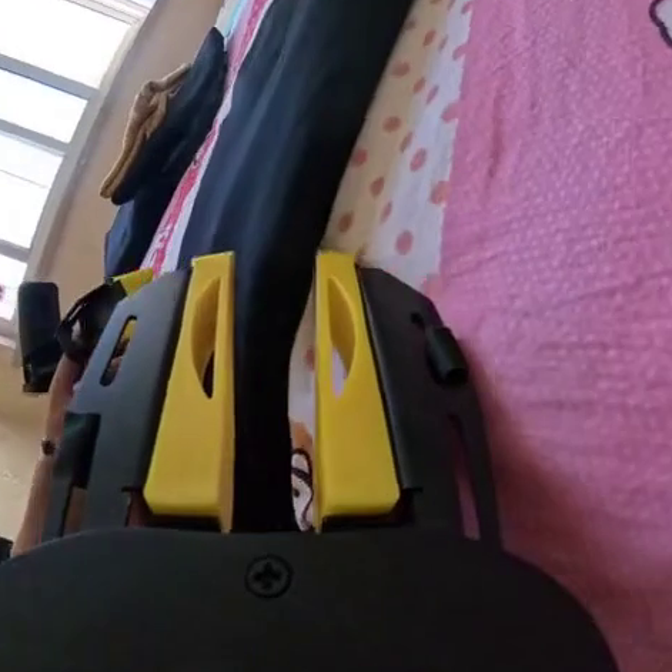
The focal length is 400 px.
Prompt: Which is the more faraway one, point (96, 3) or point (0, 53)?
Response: point (96, 3)

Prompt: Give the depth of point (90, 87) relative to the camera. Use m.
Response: 1.51

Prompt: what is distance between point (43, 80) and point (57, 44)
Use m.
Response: 0.24

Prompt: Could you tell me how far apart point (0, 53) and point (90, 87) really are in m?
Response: 0.56

